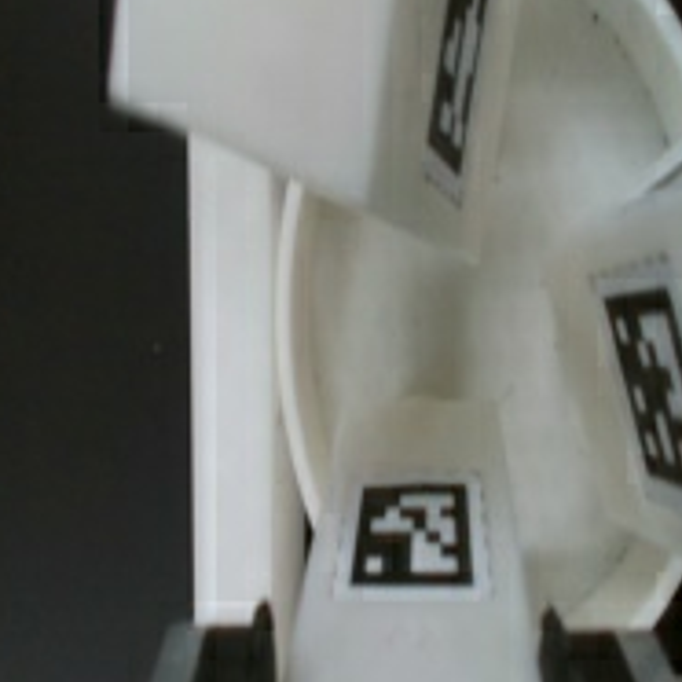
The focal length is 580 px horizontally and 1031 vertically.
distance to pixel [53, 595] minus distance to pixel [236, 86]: 114 mm.
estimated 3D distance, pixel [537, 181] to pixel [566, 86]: 15 mm.
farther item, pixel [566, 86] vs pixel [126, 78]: Pixel [566, 86].
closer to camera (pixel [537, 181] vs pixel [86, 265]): Pixel [537, 181].
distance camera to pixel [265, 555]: 144 mm.
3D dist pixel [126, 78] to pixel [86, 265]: 116 mm.
